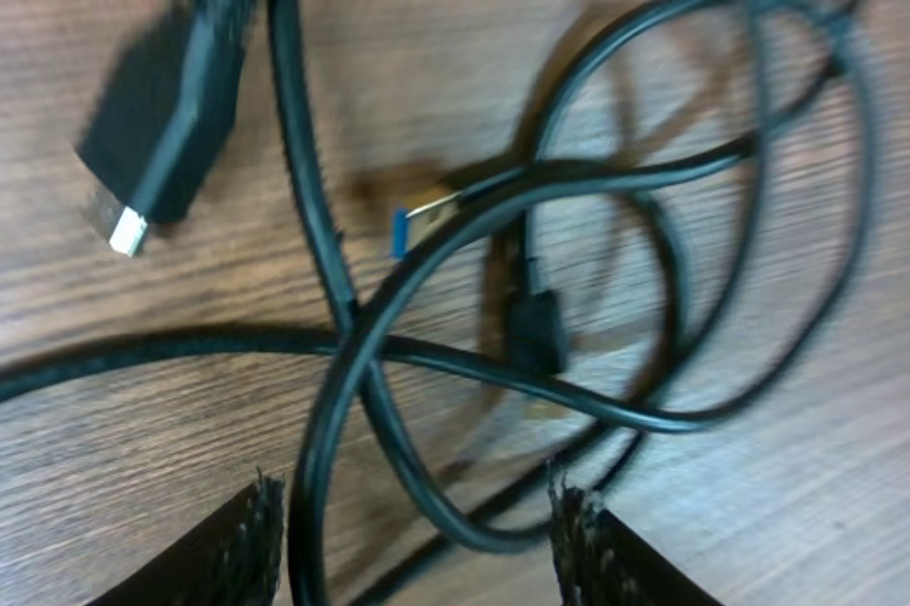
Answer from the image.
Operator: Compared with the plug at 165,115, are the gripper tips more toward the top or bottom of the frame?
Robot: Bottom.
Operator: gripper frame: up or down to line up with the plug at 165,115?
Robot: Up.
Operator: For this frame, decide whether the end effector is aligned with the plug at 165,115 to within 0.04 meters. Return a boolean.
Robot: False
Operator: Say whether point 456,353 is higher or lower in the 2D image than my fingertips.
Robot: Higher.
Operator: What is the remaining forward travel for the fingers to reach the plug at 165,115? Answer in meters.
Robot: About 0.018 meters.
